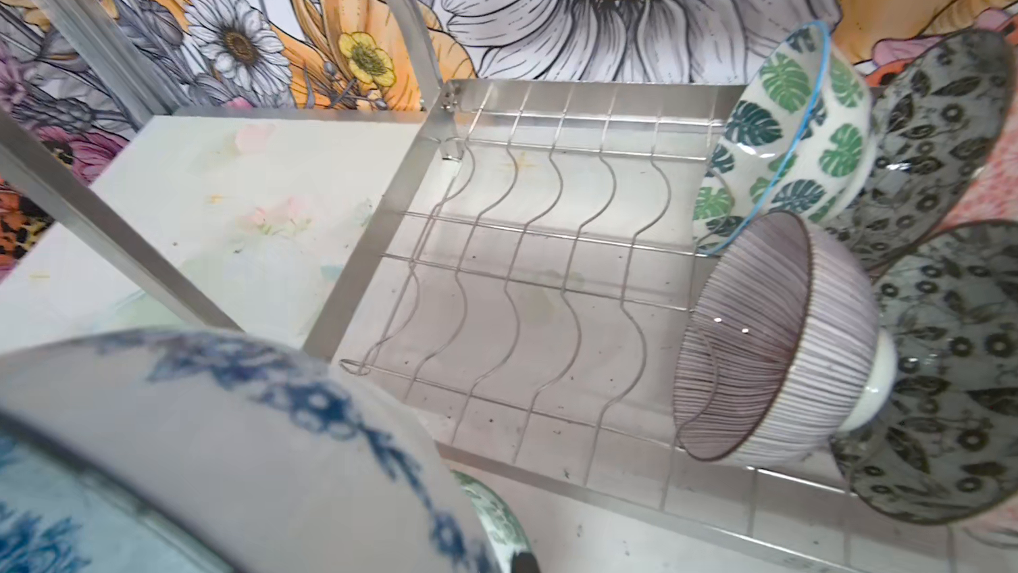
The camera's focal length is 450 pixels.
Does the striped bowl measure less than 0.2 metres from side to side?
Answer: yep
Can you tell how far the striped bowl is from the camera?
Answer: The depth is 0.243 metres.
